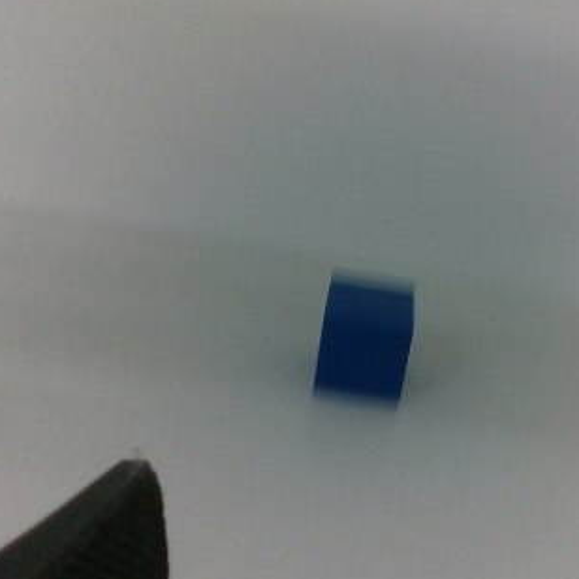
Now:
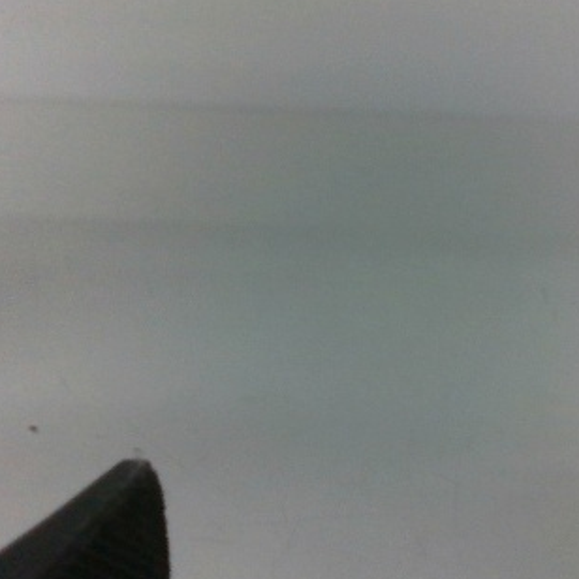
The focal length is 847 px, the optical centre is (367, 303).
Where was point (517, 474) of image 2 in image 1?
out of view
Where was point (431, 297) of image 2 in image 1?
[349, 446]
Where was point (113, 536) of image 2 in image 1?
on the gripper
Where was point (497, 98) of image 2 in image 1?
[431, 258]
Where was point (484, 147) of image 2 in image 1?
hidden
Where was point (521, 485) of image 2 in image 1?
out of view
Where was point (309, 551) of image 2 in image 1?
out of view
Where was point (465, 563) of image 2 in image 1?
out of view
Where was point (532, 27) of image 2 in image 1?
[470, 200]
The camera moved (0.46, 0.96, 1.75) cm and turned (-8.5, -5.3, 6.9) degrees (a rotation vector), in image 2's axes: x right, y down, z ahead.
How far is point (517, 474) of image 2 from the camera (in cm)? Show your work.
Match in image 1: out of view, so can't triangulate
Depth ≈ 33.2 cm
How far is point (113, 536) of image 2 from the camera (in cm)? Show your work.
Match in image 1: it moves with the camera, so can't triangulate
Depth ≈ 9.7 cm
